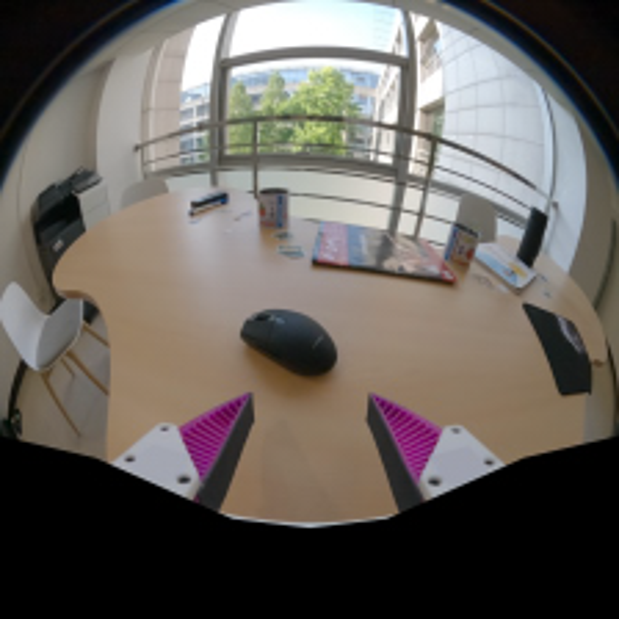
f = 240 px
In three-dimensional space, how far apart are the dark mouse located at <294, 341> and the railing located at <255, 158>? (in metres)
Answer: 1.800 m
What's your best estimate of how long the dark mouse is? (in metres)
Answer: 0.101 m
Would the dark mouse go between two walls 0.09 m apart? (Y/N)
Answer: Y
